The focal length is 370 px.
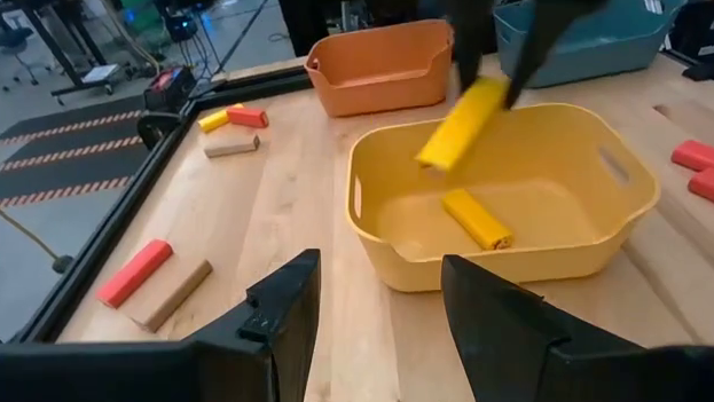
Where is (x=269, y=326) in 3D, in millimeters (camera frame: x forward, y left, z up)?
(63, 15, -22)

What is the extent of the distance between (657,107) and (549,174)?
0.678 feet

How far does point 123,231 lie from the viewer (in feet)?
1.444

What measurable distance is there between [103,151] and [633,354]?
3.253 meters

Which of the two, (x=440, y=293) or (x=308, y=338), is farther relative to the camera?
(x=440, y=293)

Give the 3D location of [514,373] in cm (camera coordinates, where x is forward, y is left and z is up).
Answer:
(6.9, -3.0, -3.3)

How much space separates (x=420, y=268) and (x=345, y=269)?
3.45 inches

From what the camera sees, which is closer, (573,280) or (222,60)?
(573,280)

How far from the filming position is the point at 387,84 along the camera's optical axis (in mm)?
506

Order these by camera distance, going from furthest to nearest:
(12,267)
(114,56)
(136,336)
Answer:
1. (114,56)
2. (12,267)
3. (136,336)

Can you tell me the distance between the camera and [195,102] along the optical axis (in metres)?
0.672

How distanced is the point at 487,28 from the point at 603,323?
8.46 inches

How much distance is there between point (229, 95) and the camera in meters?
0.672

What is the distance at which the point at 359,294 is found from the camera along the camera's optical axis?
30.8cm

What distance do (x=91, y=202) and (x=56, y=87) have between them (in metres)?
2.966

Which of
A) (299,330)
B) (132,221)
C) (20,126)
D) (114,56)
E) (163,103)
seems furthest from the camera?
(114,56)

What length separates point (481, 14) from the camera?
23.0cm

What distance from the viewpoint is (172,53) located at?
4030 millimetres

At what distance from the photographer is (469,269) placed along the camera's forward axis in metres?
0.091

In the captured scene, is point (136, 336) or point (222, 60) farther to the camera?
point (222, 60)

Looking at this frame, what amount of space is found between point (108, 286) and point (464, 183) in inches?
14.20

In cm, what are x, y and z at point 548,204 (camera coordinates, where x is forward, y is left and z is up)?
(33.9, -17.6, -0.3)

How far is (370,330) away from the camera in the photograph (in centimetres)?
28.1
